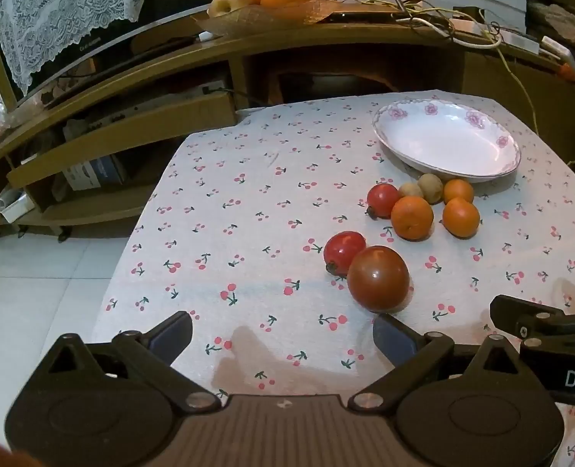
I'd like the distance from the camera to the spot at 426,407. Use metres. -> 0.05
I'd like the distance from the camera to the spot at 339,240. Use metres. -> 0.20
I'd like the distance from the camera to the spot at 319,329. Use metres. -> 0.18
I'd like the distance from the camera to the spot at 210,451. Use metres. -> 0.04
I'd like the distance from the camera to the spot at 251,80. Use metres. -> 0.44
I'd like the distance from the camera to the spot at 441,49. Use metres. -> 0.41
